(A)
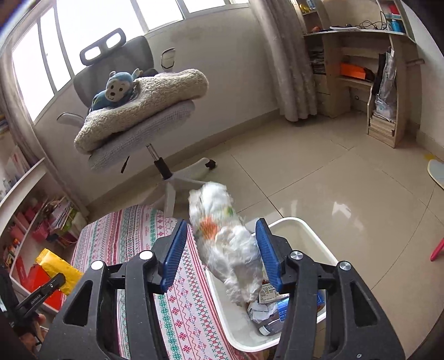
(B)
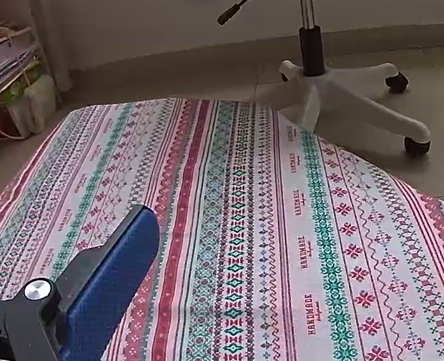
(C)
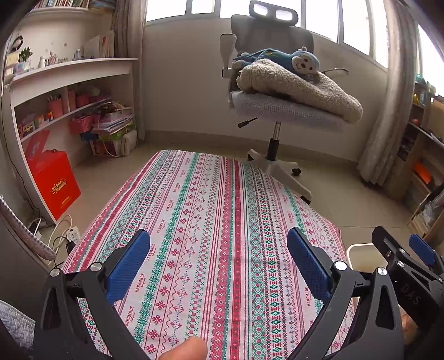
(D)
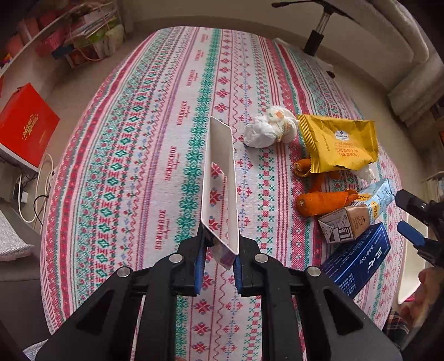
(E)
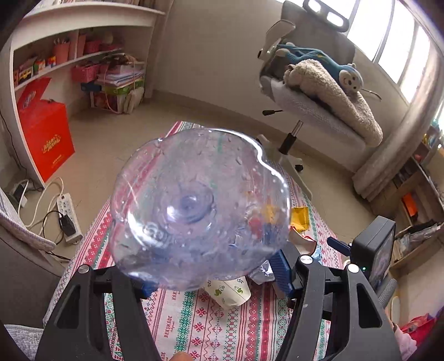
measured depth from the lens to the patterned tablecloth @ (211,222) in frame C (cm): 39.0
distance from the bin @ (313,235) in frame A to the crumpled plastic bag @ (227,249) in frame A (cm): 25.6
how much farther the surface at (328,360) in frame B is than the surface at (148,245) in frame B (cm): 16.7
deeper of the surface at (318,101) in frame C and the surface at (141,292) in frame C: surface at (318,101) in frame C
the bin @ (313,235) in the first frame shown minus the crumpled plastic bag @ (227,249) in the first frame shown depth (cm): 18.1
